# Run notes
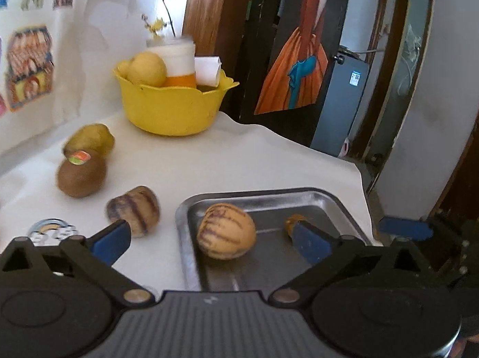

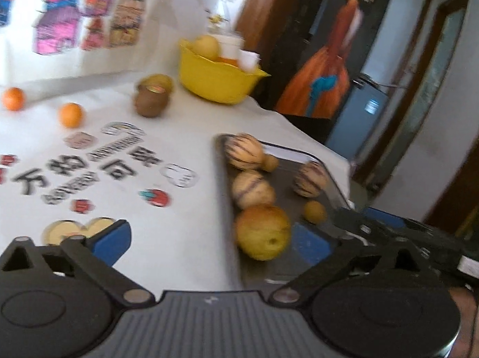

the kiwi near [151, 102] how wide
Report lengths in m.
0.053 meters wide.
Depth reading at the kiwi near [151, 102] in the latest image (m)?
Estimated at 0.374 meters.
